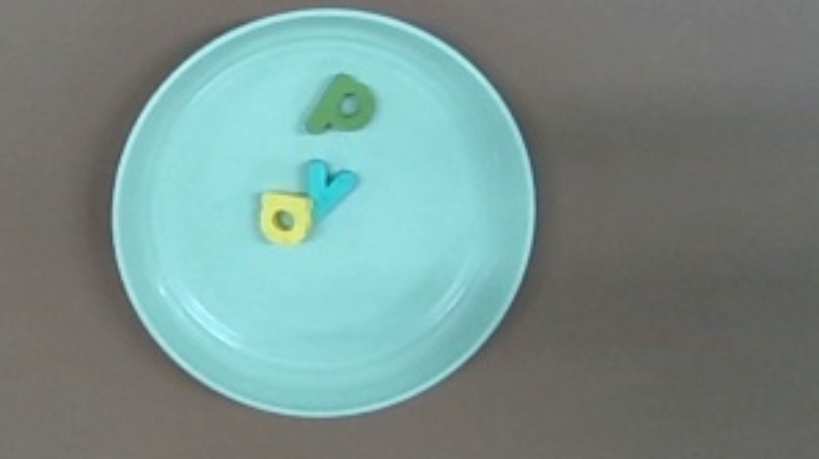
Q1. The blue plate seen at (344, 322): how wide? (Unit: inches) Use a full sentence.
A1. The blue plate seen at (344, 322) measures 7.8 inches across.

